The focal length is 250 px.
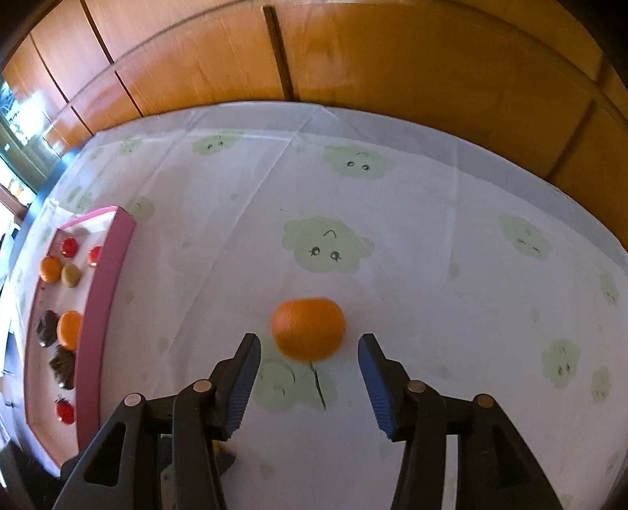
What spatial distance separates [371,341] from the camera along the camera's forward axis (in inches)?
4.17

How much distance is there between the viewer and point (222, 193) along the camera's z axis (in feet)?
0.685

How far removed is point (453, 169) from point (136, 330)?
318mm

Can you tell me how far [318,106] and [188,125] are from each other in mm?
189

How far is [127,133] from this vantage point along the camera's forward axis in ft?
1.112

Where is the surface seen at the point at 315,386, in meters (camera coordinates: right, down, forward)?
(0.001, 0.080, 0.134)

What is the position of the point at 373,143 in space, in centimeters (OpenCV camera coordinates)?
(5.9, -11.1, 22.0)

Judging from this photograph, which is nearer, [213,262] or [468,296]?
[468,296]

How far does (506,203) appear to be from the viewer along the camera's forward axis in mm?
178

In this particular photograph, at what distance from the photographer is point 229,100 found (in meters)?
0.316

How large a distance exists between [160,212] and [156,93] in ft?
1.061

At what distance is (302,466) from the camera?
0.109 metres

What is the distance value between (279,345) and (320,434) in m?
0.063

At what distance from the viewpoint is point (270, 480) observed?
0.104m

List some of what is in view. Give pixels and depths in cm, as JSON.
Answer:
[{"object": "cloud-print tablecloth", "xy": [414, 243], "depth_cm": 16.9}, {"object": "pink tray", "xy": [111, 275], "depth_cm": 17.1}, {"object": "orange", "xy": [308, 329], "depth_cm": 12.0}]

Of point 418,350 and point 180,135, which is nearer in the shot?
point 418,350

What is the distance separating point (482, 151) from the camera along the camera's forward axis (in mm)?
209
